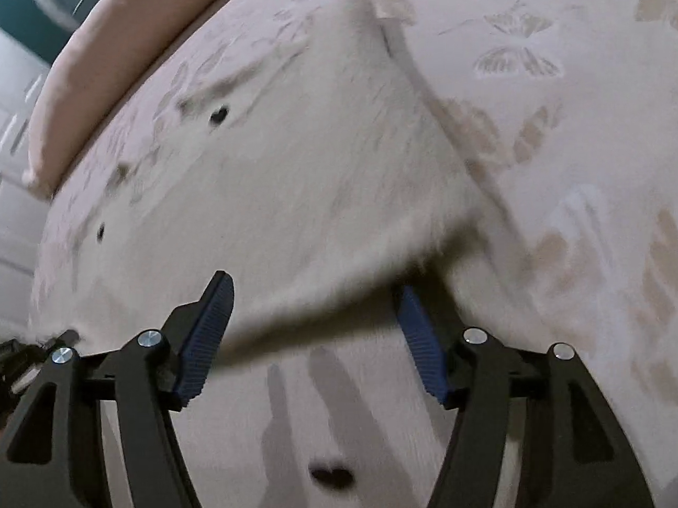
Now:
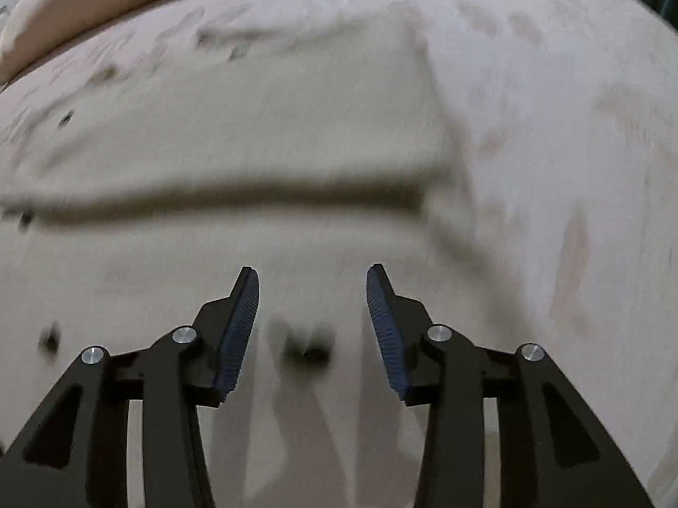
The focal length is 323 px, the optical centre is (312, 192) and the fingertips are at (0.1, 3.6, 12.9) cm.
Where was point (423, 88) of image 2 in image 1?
[406, 83]
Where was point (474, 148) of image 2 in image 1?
[504, 149]
